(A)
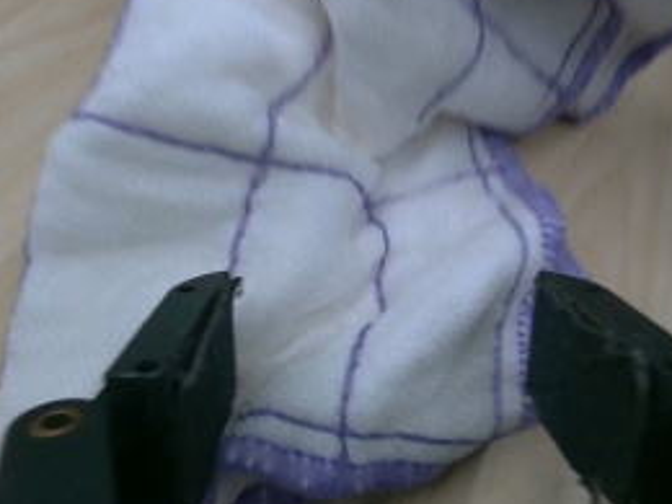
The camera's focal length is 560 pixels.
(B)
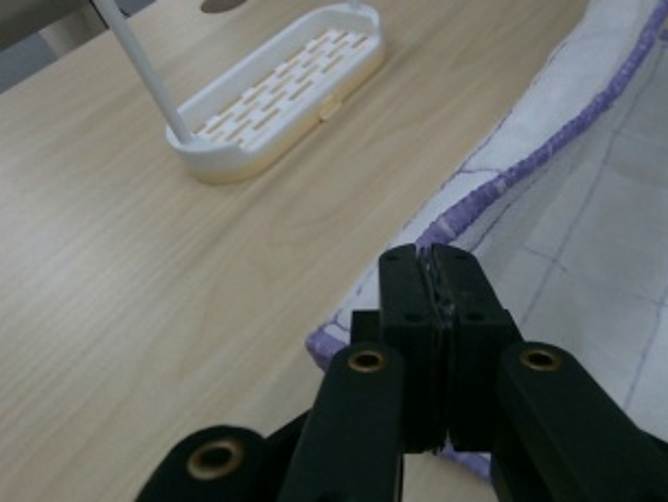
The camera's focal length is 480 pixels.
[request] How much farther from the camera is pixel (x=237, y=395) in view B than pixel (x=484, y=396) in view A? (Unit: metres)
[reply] 0.098 metres
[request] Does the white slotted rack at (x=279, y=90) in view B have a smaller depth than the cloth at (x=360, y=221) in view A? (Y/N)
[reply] N
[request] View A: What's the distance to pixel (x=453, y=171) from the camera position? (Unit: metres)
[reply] approximately 0.145 metres
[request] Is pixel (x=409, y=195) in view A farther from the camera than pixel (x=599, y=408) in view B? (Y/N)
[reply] Y
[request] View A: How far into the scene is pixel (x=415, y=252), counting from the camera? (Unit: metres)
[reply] approximately 0.121 metres
